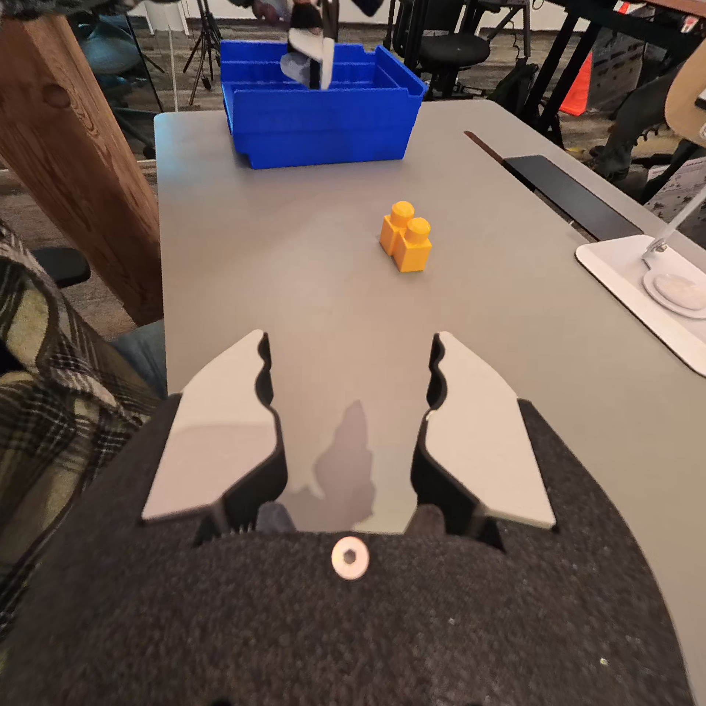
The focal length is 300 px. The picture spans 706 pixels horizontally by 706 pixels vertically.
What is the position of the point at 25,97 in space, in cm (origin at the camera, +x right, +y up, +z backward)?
(-53.8, 41.9, -48.6)

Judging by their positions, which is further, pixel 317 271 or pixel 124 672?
pixel 317 271

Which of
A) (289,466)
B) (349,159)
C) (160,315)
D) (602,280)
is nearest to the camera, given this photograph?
(289,466)

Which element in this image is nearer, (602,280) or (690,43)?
(602,280)

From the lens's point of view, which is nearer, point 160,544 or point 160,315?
point 160,544

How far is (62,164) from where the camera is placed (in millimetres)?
568

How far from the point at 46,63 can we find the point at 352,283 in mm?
619

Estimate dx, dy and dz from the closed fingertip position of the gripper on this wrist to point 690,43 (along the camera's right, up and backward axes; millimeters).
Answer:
(1328, 1210, -1024)

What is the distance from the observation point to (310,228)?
1.329ft

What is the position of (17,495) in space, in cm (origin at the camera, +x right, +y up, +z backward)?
(-19.7, -8.3, -17.4)

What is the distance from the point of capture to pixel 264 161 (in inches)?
18.22

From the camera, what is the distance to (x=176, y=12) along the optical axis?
3.13 m

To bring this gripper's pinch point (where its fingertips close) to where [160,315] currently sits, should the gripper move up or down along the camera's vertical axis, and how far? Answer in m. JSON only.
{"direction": "up", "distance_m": 0.108}

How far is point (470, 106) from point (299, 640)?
0.95m

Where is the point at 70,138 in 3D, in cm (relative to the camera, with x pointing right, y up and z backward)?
(-51.7, 39.3, -54.2)

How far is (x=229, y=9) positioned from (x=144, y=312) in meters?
4.53

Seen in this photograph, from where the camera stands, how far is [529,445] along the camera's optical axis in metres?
0.07

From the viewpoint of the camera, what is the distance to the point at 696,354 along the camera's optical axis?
33.3 cm

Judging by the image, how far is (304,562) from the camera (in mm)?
48

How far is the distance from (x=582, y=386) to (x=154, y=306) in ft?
3.41

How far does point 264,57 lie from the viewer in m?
0.51

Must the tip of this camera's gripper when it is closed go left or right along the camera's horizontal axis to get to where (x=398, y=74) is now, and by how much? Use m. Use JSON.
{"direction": "right", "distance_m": 0.077}

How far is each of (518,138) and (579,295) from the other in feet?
1.48

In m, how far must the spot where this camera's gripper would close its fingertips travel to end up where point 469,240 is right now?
0.35

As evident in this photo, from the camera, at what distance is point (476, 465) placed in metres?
0.07

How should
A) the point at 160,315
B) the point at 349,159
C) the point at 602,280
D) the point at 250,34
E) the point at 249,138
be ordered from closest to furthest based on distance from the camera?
1. the point at 602,280
2. the point at 249,138
3. the point at 349,159
4. the point at 160,315
5. the point at 250,34
